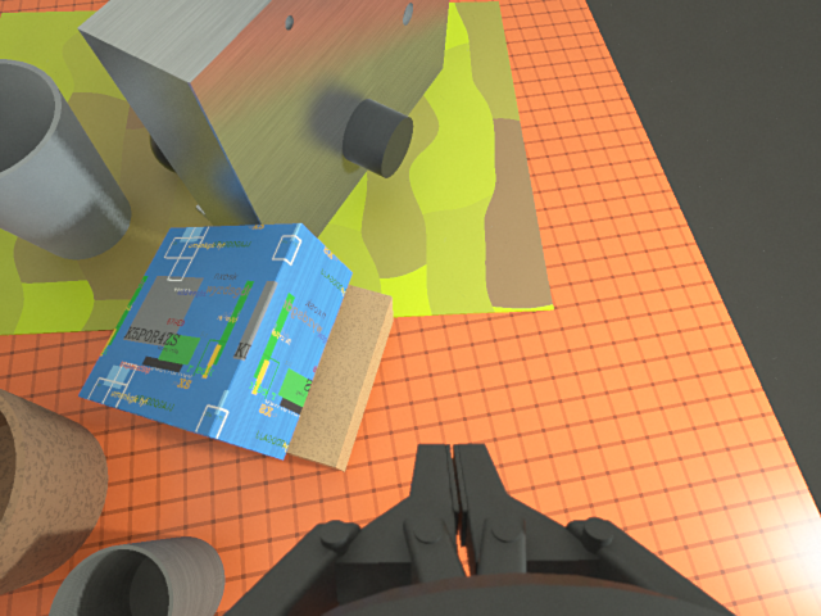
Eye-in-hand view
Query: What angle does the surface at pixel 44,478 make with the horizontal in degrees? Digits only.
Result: 86
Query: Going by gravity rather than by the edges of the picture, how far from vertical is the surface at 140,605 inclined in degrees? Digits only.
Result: 90
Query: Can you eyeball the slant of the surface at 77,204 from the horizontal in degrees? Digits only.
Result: 82
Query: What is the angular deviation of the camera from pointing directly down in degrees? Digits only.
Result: 22
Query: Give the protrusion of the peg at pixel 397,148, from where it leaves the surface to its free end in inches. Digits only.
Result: 1.1
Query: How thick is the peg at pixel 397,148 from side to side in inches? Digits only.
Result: 1.5
